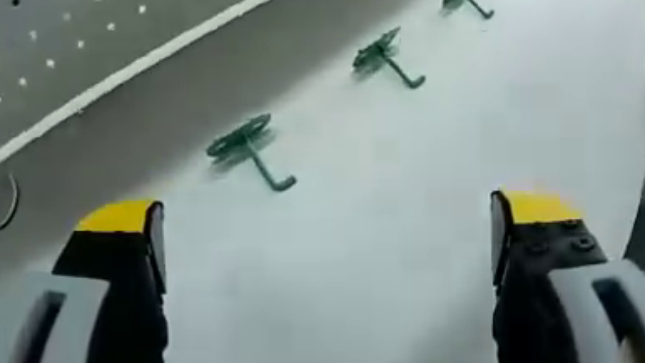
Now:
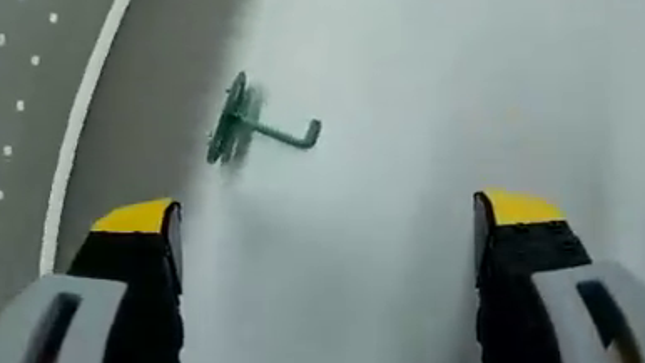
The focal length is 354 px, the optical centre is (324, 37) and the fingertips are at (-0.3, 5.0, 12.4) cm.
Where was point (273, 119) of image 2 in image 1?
[268, 157]
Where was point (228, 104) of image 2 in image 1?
[244, 127]
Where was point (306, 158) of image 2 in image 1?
[273, 197]
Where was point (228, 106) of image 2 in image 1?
[243, 128]
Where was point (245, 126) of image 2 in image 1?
[246, 150]
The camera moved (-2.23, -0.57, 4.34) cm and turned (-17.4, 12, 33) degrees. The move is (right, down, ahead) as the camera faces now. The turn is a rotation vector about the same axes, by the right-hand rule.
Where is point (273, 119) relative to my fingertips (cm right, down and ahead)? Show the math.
Same point in image 1: (268, 157)
Lens distortion: too large to triangulate
Estimated depth ≈ 16.4 cm
Right of the camera = (x - centre x) · depth / focal length = (273 - 324) · 16.4 / 354 = -2.4 cm
Down from the camera = (y - centre y) · depth / focal length = (119 - 37) · 16.4 / 354 = 3.8 cm
Offset = (right, down, depth) - fingertips = (-2.4, 3.8, 16.4) - (-0.3, 5.0, 12.4) = (-2.1, -1.2, 4.0) cm
Between the fingers? no
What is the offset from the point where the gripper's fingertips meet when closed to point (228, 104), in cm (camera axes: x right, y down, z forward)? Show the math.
Same point in image 1: (244, 127)
Lens distortion: too large to triangulate
Estimated depth ≈ 15.4 cm
Right of the camera ≈ -4.4 cm
Down from the camera ≈ 3.0 cm
Offset = (right, down, depth) - fingertips = (-4.4, 3.0, 15.4) - (-0.3, 5.0, 12.4) = (-4.1, -2.0, 3.0) cm
Between the fingers? no
